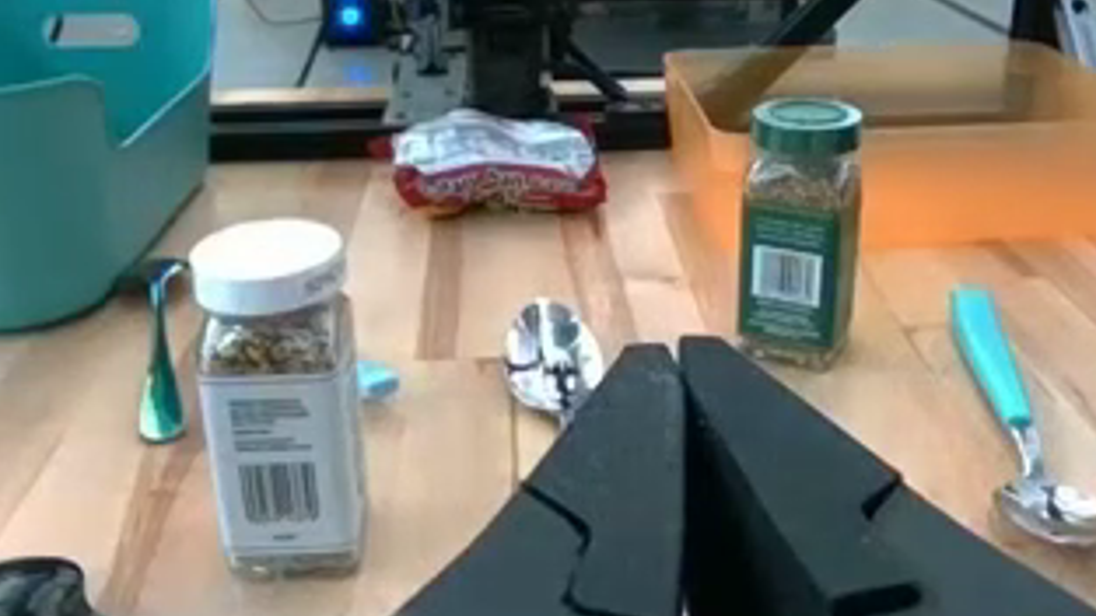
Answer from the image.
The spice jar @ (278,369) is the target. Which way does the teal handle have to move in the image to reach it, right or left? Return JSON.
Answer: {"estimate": "left"}
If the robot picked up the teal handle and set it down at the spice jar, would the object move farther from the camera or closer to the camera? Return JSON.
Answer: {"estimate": "closer"}
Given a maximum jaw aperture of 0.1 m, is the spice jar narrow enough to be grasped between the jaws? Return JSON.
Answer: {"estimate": true}
